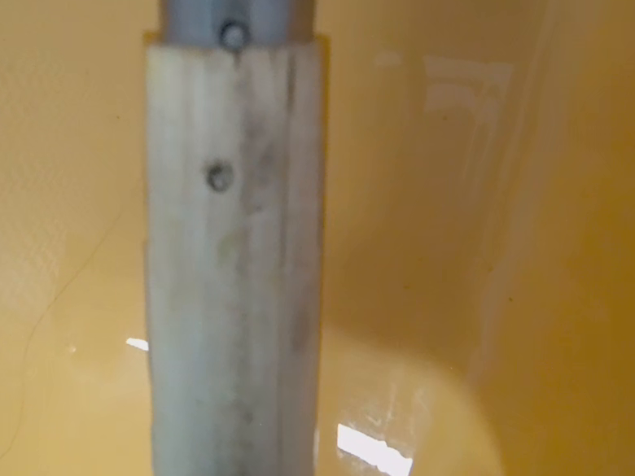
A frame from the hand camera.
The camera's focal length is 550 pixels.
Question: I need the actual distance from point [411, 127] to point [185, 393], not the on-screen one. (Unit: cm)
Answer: I get 7.8 cm.

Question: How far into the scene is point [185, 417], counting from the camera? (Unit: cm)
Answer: 6.3 cm, roughly.

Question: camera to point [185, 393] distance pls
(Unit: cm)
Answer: Roughly 6.2 cm.

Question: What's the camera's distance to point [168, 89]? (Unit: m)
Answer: Roughly 0.057 m.

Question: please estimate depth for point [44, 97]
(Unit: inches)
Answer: I'd say 4.7 in.

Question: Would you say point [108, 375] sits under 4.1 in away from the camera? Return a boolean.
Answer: false

